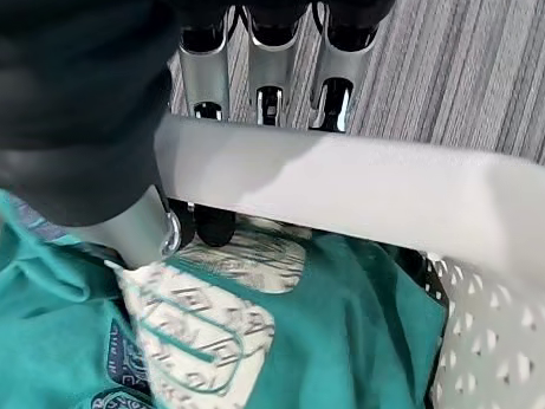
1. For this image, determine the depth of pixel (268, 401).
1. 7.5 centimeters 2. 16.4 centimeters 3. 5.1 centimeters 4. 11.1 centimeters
4
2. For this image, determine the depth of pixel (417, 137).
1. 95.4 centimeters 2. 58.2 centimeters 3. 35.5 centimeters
2
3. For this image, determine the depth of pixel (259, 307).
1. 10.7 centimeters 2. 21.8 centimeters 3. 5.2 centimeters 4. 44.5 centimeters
1
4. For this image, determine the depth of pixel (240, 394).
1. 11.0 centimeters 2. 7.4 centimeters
1
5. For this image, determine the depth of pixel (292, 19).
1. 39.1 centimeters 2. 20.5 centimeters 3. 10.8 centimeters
3
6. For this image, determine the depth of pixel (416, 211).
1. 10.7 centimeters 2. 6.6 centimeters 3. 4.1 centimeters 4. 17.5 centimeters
2
